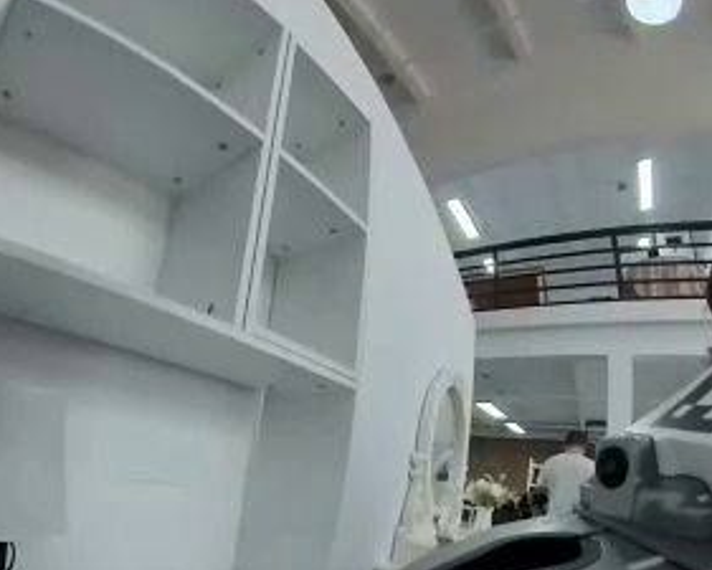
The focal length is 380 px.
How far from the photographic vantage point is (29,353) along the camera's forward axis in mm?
427

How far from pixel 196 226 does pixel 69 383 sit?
334 millimetres

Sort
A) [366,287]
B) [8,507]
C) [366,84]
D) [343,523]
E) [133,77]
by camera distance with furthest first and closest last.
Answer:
[366,84] > [366,287] > [343,523] > [133,77] > [8,507]

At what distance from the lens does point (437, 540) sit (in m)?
1.296

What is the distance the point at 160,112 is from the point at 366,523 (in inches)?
47.56

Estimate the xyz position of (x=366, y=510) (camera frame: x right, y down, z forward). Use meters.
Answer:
(0.066, 0.703, 1.100)

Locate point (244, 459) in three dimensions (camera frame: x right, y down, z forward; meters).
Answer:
(-0.228, 0.366, 0.731)

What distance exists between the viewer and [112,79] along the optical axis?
46.5 centimetres

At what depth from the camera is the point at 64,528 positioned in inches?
11.28

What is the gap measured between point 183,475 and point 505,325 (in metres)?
3.793

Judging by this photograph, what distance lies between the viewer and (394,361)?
1377 millimetres

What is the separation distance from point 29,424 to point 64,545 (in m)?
0.286

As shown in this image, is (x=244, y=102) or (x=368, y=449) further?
(x=368, y=449)

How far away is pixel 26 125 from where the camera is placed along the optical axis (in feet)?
1.610

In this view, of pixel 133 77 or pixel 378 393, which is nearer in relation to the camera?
pixel 133 77

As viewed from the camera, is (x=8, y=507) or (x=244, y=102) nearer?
(x=8, y=507)

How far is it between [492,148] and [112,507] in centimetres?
539.6

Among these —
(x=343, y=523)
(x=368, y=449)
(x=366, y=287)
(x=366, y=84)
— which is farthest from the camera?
(x=366, y=84)

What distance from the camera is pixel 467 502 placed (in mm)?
1641

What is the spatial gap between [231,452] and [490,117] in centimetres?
544.2

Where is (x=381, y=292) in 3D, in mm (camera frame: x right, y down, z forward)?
(85, 24, 1359)

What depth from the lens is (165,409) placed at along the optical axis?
0.602 m

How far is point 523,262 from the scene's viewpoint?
172.11 inches
